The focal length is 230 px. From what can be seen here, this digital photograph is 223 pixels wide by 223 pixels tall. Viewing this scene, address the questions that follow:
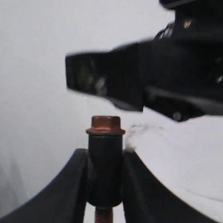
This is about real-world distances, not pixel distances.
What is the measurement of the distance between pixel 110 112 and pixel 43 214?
69.9cm

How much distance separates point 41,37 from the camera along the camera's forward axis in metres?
0.80

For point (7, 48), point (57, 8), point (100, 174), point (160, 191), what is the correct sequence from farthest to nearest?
1. point (7, 48)
2. point (57, 8)
3. point (100, 174)
4. point (160, 191)

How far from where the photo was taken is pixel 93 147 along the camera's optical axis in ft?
0.35

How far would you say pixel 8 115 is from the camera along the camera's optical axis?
3.395ft

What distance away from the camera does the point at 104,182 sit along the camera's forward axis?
10.6 centimetres

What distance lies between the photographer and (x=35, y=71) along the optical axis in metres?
0.86

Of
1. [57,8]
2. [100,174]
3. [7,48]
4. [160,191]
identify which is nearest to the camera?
[160,191]

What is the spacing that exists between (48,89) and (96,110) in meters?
0.21

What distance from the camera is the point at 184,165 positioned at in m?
0.72

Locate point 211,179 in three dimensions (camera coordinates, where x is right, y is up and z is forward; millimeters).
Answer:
(287, -194, 693)

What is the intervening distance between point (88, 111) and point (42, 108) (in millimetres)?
215

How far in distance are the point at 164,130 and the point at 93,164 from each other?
0.63 m

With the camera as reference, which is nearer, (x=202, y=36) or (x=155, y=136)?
(x=202, y=36)

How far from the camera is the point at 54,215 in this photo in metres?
0.06

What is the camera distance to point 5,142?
3.646ft

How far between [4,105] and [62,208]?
3.506 feet

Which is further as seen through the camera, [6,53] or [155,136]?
[6,53]

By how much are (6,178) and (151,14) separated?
1.08 metres

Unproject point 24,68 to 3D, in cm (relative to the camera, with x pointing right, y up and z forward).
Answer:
(-34.1, 17.0, 88.0)

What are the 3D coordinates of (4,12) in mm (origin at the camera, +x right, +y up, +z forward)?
(-402, 373, 839)

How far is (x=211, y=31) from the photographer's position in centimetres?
11.1

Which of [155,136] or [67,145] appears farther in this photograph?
[67,145]
